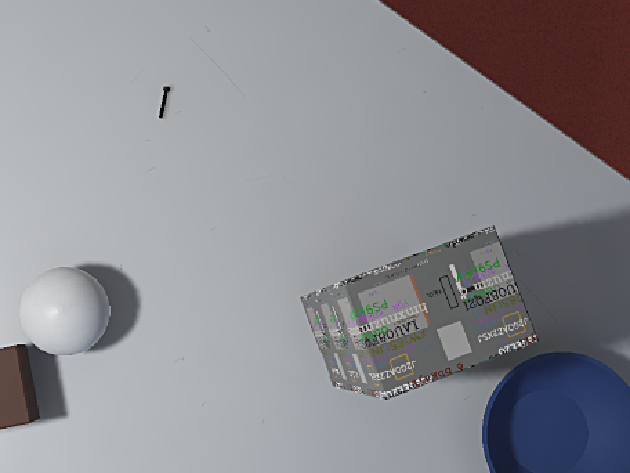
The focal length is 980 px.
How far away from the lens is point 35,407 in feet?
2.040

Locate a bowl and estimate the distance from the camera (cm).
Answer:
(564, 437), 68.0 cm

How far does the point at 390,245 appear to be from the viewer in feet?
2.237

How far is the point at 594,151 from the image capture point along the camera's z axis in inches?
62.39

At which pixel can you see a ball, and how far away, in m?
[64,311], 0.589 m

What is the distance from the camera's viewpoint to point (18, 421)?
23.34 inches

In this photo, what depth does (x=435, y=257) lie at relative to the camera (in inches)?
20.19

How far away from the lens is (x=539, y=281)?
27.33 inches

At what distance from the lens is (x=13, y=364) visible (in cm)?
59.6

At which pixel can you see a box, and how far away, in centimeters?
[420,317], 50.8 centimeters

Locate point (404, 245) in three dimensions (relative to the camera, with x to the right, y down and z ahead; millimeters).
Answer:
(61, 6, 683)

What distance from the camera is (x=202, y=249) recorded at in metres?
0.663

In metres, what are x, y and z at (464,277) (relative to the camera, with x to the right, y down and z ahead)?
(0.077, 0.021, 0.514)
